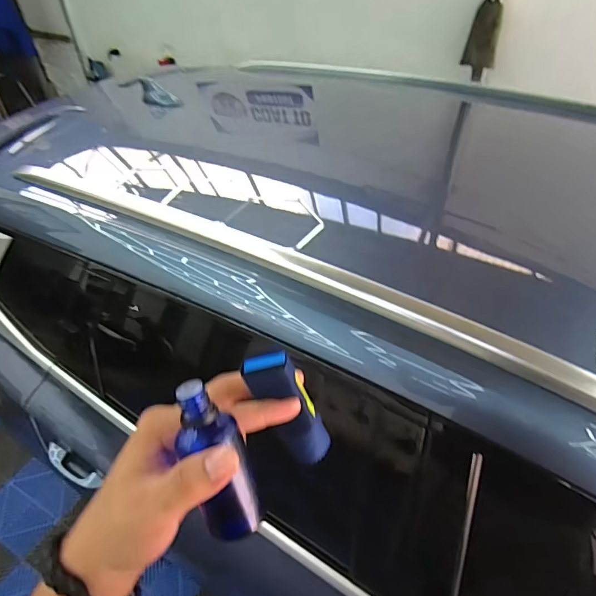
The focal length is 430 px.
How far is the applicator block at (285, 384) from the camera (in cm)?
29.7
